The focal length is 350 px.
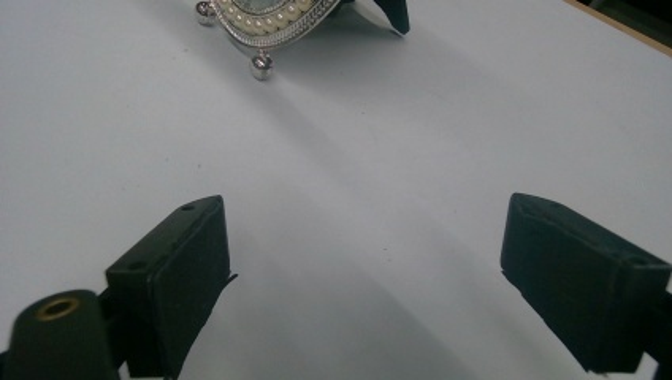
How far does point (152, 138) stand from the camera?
0.143m

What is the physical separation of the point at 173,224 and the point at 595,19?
1.389 feet

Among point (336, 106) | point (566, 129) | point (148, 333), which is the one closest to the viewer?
point (148, 333)

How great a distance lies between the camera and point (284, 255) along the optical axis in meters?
0.124

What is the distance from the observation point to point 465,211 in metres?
0.155

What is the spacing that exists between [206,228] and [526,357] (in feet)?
0.384

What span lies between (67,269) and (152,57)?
0.114m

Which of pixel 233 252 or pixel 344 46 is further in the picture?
pixel 344 46

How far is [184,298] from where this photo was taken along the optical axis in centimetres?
6.9

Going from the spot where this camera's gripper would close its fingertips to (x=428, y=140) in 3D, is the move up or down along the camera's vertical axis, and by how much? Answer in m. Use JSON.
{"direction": "up", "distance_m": 0.032}

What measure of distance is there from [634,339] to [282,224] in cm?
10.3

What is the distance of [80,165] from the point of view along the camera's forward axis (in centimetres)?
12.9

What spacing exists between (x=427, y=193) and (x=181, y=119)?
0.115 metres

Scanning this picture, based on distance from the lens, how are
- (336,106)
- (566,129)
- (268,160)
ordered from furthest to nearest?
(566,129)
(336,106)
(268,160)

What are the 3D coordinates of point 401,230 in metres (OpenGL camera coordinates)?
(0.027, -0.017, -0.142)

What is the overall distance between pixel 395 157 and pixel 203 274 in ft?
0.364

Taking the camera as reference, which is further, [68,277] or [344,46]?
[344,46]

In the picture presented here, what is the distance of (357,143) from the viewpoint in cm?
16.6

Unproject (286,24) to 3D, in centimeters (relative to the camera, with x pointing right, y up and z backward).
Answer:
(-2.3, 7.6, -15.7)

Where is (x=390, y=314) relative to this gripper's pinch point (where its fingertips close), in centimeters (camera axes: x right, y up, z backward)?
(1.0, -3.7, -0.7)

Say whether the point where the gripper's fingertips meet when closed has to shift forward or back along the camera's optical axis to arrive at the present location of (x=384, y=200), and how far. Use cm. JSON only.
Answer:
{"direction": "forward", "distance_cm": 3.7}

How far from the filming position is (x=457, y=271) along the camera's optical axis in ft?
0.444

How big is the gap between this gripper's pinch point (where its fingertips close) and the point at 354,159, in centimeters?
5.2

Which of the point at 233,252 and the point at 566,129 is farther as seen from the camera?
the point at 566,129

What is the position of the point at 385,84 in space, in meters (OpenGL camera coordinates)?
(0.029, 0.061, -0.200)

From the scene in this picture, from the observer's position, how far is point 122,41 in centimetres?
17.5

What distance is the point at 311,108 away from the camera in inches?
6.86
